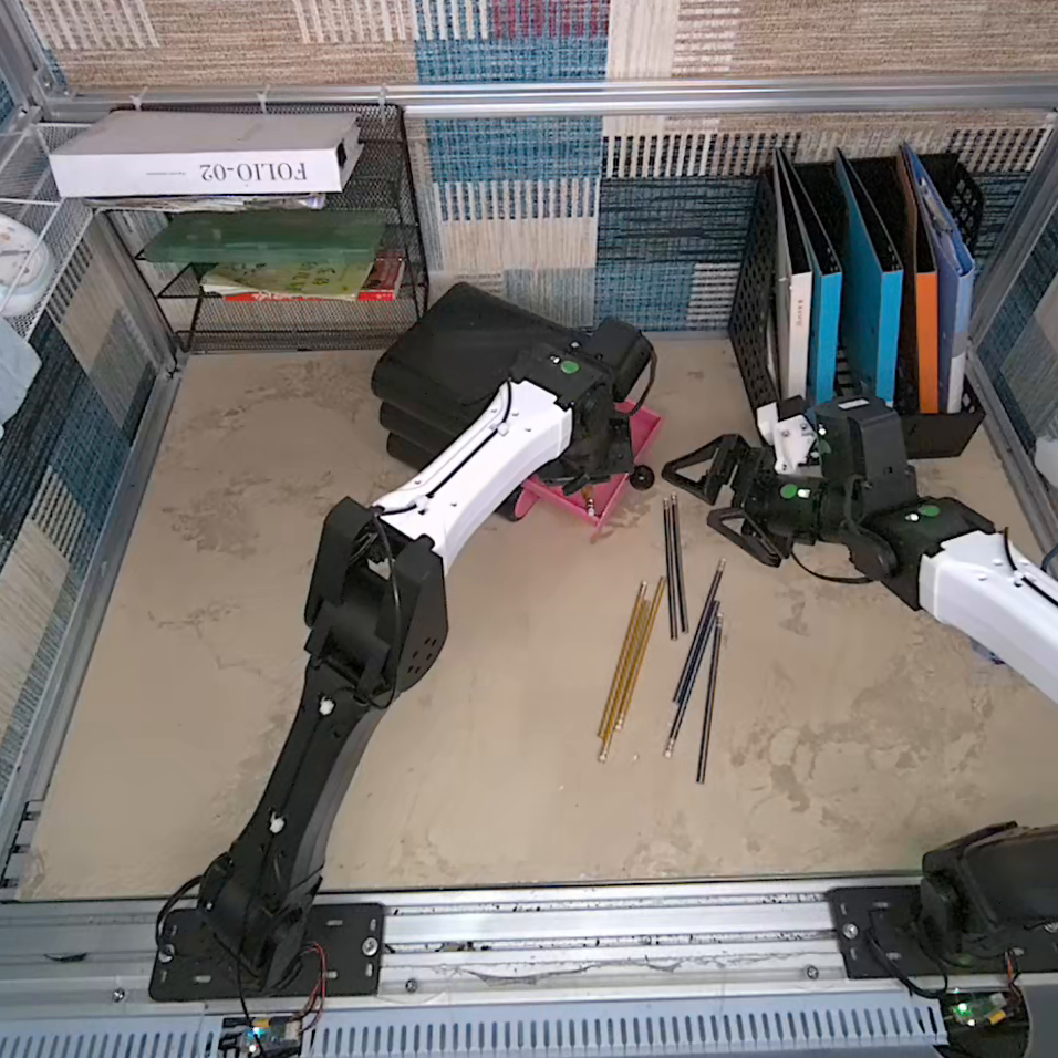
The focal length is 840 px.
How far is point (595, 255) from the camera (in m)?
1.17
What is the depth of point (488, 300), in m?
1.04
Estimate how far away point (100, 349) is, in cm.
110.3
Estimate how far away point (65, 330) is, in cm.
101.9
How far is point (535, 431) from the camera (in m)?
0.67
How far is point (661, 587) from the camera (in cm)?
97.7
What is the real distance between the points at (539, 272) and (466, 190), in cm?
16.7
